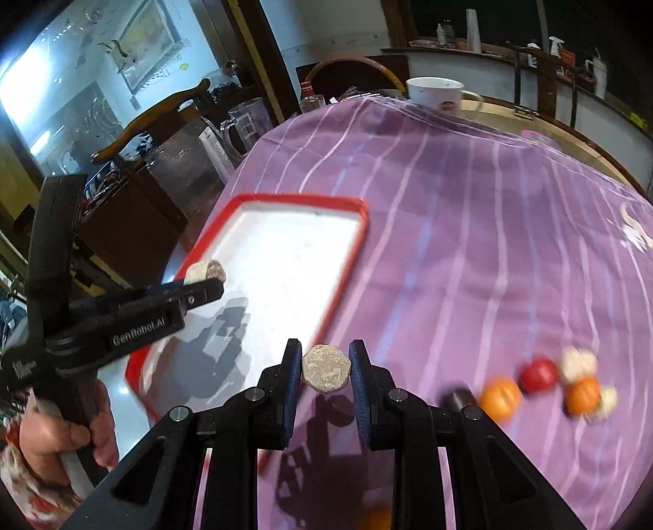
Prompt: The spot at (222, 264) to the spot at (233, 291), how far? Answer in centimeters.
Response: 5.3 cm

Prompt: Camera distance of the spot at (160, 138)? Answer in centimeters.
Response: 50.4 cm

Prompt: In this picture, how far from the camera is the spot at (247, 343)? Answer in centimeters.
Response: 22.9 cm

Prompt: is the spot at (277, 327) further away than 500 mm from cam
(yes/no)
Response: No

